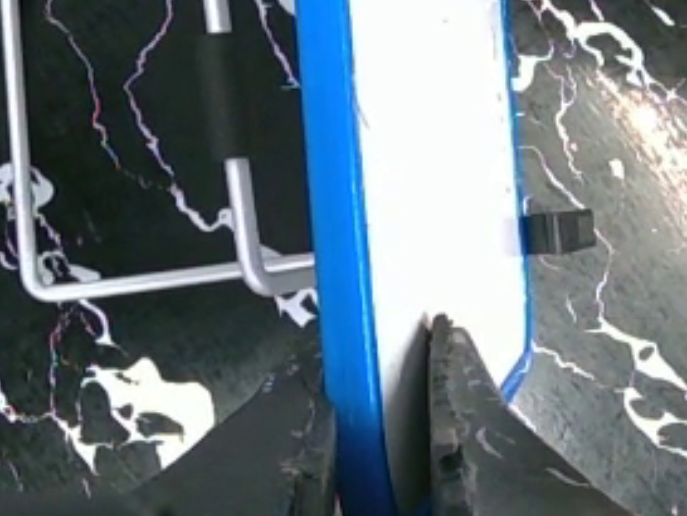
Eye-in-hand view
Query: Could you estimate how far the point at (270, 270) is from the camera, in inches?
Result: 11.9 in
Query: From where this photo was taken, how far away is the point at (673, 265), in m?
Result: 0.345 m
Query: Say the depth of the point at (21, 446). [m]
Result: 0.288 m
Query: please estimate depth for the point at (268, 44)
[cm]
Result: 30.8 cm
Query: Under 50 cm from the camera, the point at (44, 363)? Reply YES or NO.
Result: YES
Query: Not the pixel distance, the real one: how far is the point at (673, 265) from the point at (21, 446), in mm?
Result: 223 mm
